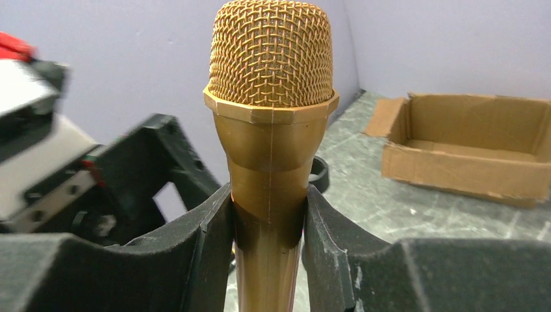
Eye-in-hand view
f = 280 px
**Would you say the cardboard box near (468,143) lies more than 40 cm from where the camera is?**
Yes.

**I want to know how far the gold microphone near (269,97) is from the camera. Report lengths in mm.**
Approximately 88 mm.

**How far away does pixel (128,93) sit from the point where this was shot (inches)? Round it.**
Approximately 19 in.

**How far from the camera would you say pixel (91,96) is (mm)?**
452 mm or so.

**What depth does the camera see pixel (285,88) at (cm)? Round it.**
It's about 9 cm away.

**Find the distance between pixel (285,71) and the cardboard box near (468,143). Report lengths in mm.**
It comes to 656 mm.

